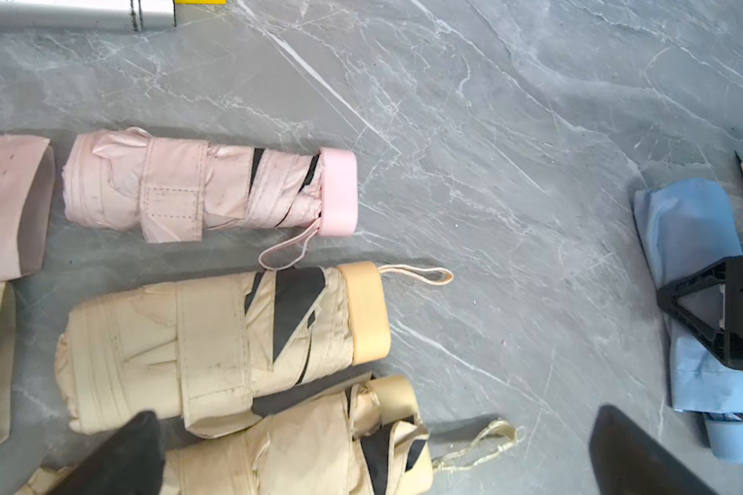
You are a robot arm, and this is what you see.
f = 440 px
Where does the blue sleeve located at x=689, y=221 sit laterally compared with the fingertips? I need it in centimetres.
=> Estimate: 24.6 centimetres right.
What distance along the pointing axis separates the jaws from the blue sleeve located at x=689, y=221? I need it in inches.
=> 9.2 inches from the fingertips.
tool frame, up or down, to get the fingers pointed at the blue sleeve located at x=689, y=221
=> The gripper should go down.
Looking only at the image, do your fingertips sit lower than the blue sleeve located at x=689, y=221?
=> Yes.
